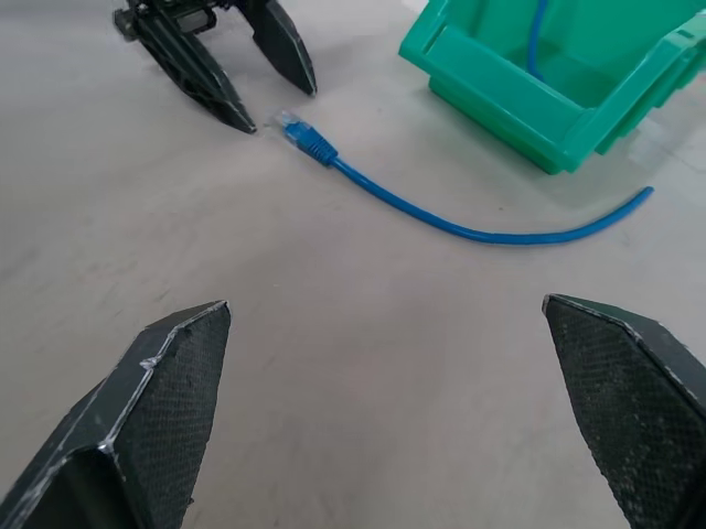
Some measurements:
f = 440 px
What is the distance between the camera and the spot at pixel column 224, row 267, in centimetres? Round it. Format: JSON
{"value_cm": 17}
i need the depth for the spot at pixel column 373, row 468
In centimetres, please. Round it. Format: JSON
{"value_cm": 14}
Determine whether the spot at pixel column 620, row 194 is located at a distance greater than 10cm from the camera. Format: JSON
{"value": true}
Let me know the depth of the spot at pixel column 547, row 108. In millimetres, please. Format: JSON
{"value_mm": 218}
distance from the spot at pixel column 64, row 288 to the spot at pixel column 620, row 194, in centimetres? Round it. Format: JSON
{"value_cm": 27}
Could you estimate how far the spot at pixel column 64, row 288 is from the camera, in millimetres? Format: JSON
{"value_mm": 159}
